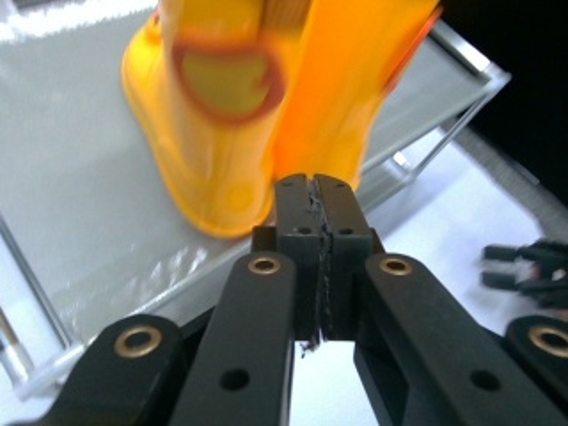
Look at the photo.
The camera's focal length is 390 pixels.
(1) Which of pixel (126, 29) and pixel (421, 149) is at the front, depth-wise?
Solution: pixel (126, 29)
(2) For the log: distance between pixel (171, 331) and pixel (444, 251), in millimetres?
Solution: 516 millimeters
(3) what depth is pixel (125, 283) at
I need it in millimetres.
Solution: 230 millimeters
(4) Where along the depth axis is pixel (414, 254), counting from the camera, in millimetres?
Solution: 507 millimeters
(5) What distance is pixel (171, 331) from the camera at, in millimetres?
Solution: 63 millimeters
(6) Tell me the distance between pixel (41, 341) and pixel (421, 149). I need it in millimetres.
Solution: 546 millimeters
